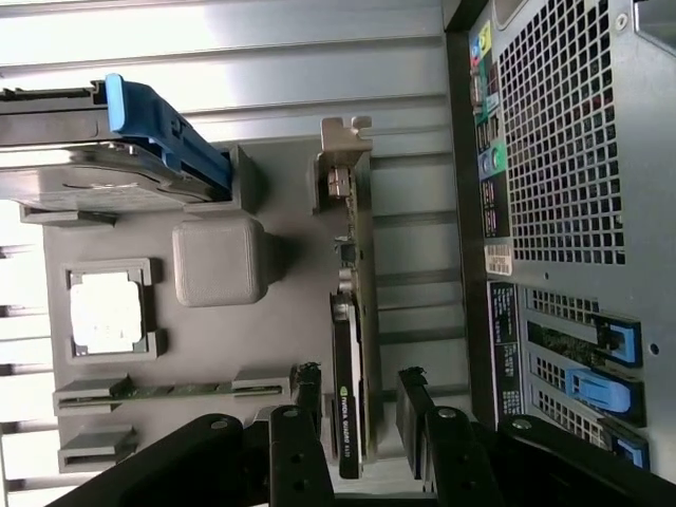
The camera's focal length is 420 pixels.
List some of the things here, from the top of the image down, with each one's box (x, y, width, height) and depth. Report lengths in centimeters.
metal computer case: [467, 0, 209, 480]; 15.6 cm
hard drive: [0, 142, 220, 70]; 15.1 cm
gray rounded box: [172, 213, 96, 94]; 13.4 cm

